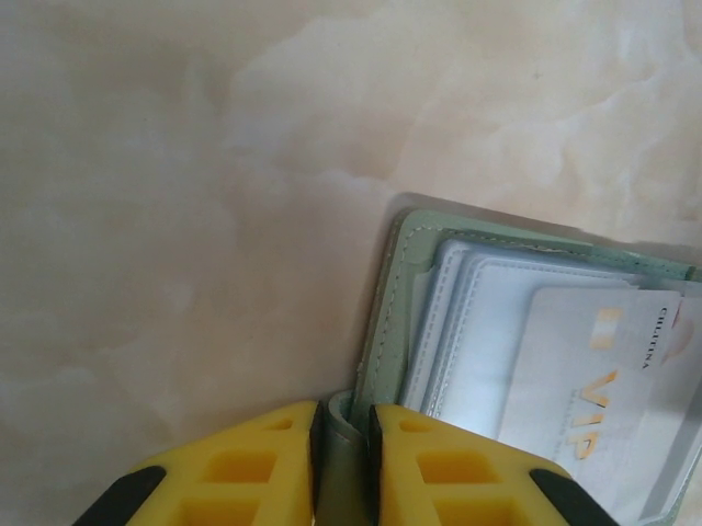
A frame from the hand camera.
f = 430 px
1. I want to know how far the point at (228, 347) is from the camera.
3.2 inches.
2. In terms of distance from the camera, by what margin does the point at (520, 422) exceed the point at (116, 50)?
1.8 inches.
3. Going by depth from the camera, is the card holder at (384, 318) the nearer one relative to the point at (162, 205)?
No.
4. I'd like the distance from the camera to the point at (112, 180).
2.6 inches.
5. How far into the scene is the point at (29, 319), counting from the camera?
2.7 inches.
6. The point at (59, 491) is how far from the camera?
3.0 inches.
